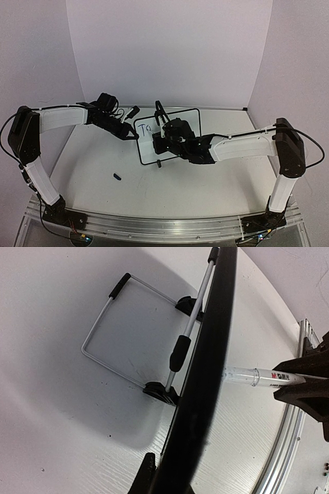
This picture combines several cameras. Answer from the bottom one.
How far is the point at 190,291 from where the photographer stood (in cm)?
33.3

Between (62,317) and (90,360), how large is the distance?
75 mm

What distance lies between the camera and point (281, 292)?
55.6cm

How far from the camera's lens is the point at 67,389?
8.06 inches

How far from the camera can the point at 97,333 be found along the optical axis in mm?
237

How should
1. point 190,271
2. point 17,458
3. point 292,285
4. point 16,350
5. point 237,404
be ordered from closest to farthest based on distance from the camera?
point 17,458 < point 16,350 < point 237,404 < point 190,271 < point 292,285

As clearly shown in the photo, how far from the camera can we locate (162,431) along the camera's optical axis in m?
0.247

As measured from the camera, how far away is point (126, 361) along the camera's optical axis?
0.810ft

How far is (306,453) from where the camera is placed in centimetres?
40.5

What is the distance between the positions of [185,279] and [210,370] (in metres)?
0.329

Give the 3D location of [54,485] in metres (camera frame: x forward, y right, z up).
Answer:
(0.168, -0.134, -0.143)

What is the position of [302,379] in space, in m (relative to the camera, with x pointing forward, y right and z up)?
(0.095, 0.088, -0.006)

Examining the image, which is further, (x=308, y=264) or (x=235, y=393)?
(x=308, y=264)

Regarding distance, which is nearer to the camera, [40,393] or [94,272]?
[40,393]

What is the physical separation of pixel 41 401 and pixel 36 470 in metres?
0.088

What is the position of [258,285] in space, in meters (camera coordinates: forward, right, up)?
(0.483, 0.296, 0.261)

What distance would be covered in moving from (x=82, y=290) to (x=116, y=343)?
0.100 meters

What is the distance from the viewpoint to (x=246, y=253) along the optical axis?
52.9 cm

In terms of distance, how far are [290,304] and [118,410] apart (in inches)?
27.86

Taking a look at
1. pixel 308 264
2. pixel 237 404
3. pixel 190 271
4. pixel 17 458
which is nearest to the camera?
pixel 17 458

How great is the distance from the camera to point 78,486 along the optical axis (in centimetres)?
18.1

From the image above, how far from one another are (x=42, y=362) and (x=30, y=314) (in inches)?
2.88

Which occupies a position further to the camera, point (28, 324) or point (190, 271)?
point (190, 271)
